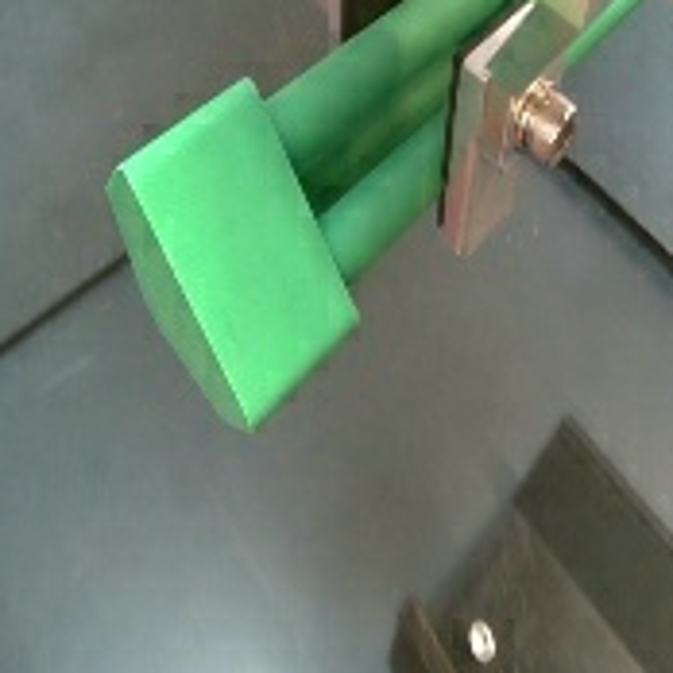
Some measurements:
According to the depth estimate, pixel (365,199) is 5 inches from the camera.
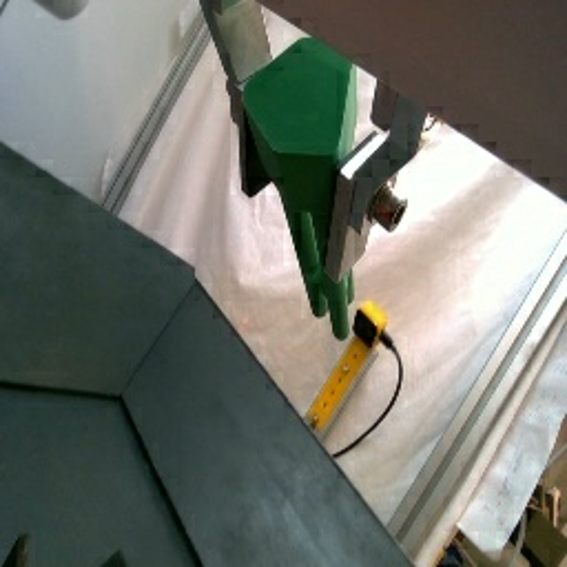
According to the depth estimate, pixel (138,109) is 40 inches from the camera.
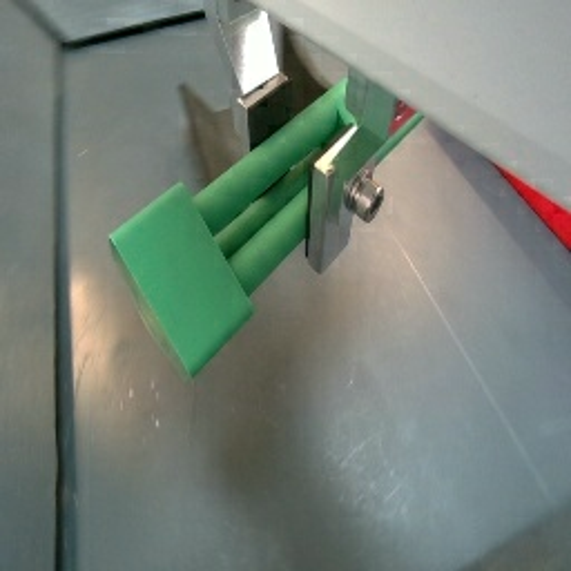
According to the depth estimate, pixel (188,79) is 15 inches from the camera.
